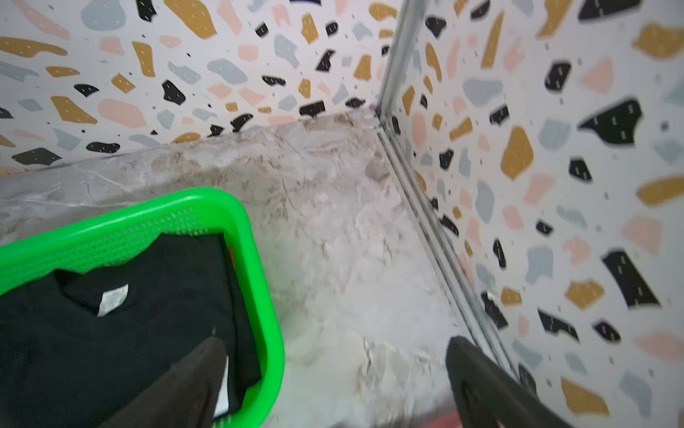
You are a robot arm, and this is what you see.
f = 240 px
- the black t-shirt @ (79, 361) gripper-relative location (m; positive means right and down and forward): -0.29, +0.17, +0.11
